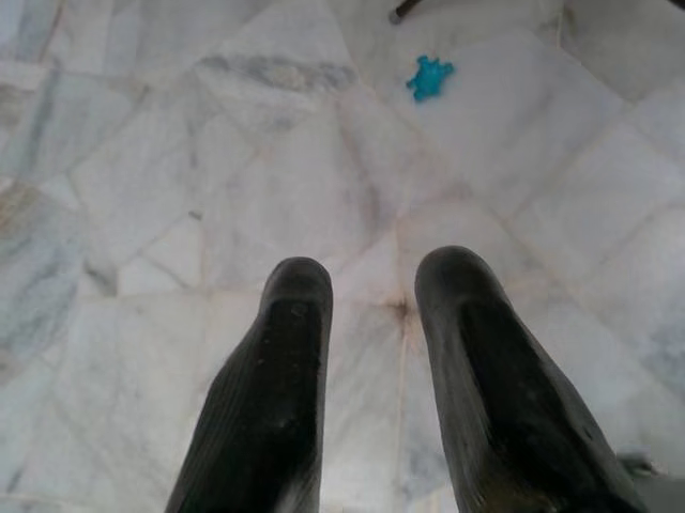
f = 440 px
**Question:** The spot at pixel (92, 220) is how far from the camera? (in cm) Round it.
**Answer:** 95cm

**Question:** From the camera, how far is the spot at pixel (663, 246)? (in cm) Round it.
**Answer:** 63cm

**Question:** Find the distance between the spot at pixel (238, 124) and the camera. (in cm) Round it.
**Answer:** 91cm

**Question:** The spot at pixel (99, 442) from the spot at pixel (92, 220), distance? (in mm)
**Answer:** 461mm

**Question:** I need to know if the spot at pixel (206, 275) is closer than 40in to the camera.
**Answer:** Yes

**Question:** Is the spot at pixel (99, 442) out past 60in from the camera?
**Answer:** No

